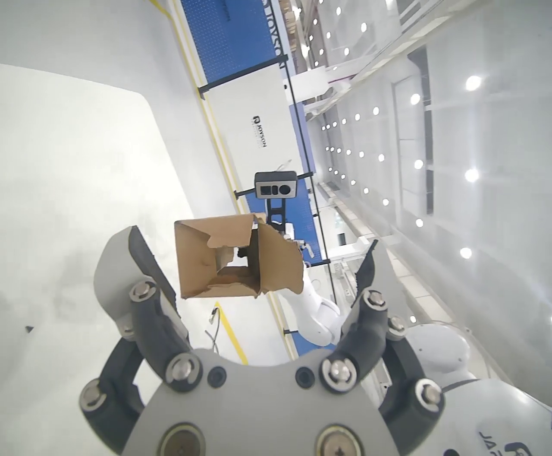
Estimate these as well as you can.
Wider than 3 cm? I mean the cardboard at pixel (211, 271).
Yes.

